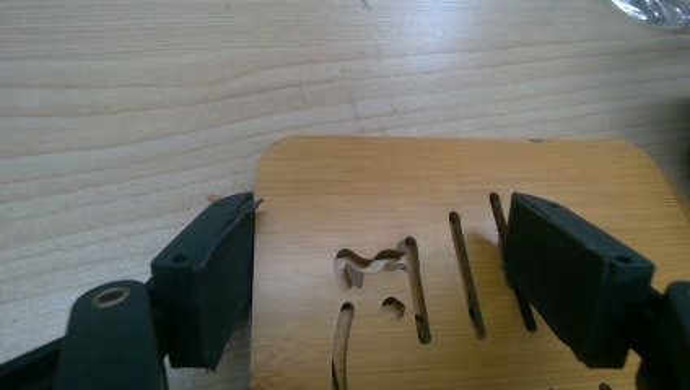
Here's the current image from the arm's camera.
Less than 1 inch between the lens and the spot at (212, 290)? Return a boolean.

false

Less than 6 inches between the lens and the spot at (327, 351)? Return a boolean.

true

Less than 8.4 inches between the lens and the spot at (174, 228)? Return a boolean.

true

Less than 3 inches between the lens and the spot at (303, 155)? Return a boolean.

false

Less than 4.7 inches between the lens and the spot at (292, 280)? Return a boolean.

true

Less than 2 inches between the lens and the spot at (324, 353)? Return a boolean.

false

